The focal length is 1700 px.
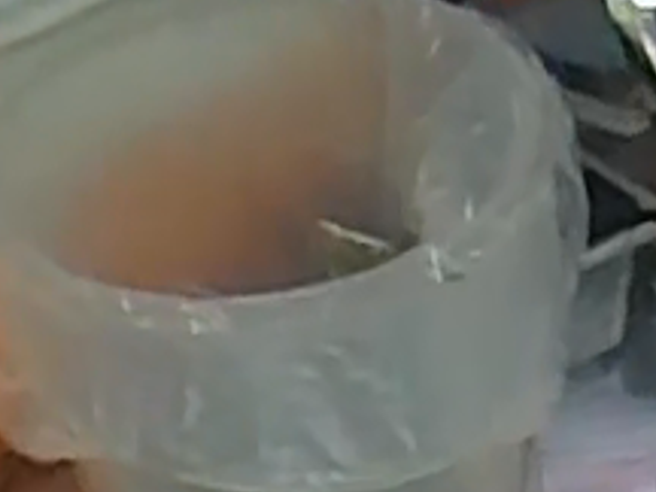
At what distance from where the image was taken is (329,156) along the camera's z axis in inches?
35.87

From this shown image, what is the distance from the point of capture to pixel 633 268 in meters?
0.94

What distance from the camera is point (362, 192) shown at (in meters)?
0.94

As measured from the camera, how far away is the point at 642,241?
3.042ft

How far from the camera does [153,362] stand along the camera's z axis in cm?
67.8

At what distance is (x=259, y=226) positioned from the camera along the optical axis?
0.94m

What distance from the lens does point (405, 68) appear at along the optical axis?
83.7 cm

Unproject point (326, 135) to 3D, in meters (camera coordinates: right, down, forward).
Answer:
(-0.001, -0.058, 0.892)

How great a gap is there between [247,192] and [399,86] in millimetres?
120

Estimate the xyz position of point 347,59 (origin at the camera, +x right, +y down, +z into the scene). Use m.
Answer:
(0.010, -0.091, 0.834)

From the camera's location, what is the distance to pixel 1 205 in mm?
883

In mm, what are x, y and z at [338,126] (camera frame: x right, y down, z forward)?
(6, -63, 889)

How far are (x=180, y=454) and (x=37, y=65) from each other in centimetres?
22.2

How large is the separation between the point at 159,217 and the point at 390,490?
9.07 inches

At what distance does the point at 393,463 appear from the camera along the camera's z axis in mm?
763

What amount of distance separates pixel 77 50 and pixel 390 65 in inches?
6.09
